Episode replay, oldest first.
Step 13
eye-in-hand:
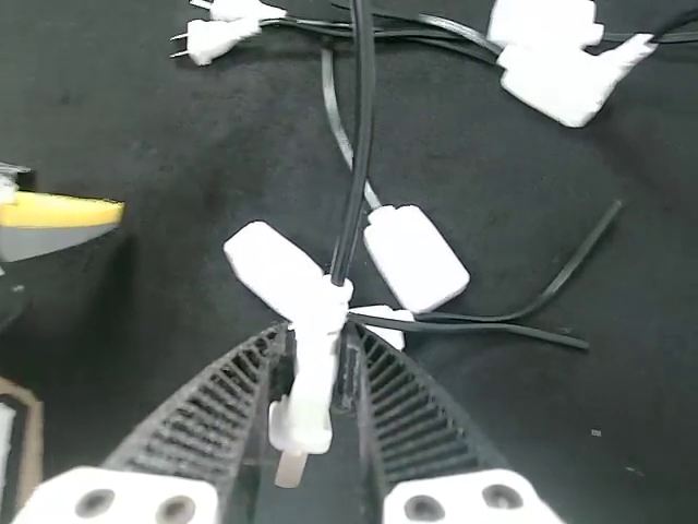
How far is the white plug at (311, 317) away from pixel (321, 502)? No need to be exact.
14 cm.

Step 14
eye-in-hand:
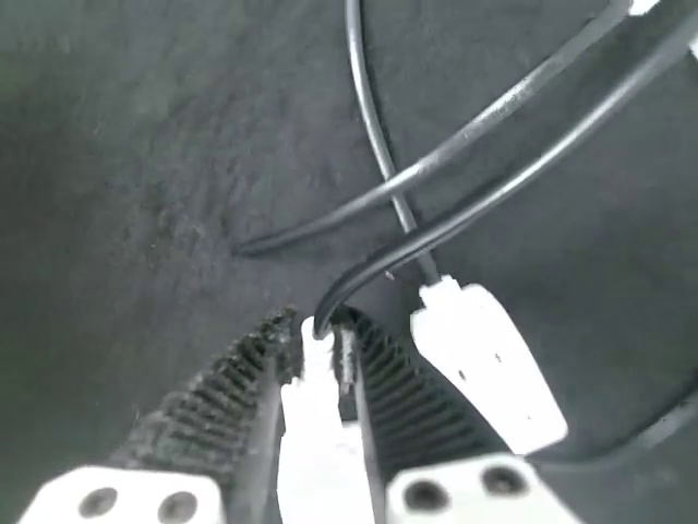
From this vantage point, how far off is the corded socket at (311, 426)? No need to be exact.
14 cm.

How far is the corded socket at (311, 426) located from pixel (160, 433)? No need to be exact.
5 cm.

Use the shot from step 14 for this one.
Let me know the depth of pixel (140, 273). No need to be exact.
17 cm.

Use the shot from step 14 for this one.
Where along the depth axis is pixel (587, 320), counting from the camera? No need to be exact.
16 cm.

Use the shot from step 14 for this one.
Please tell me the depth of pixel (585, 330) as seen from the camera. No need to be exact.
16 cm.

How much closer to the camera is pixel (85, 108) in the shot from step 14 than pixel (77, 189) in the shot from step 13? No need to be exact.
12 cm.

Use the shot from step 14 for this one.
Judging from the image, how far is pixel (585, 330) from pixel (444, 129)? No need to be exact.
8 cm.

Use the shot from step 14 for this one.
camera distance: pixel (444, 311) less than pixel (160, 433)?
No.

